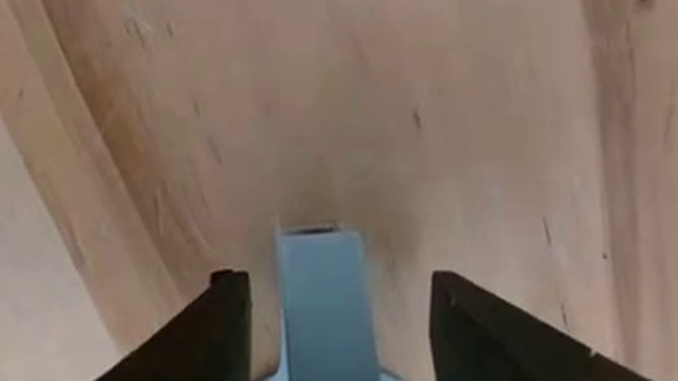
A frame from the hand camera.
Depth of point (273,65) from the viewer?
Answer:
The distance between the lens and point (273,65) is 0.103 meters.
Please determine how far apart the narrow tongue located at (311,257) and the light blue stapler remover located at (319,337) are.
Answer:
Straight-line distance, the narrow tongue located at (311,257) to the light blue stapler remover located at (319,337): 0.013 meters.
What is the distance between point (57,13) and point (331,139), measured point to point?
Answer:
The distance of point (57,13) from point (331,139) is about 0.047 meters.
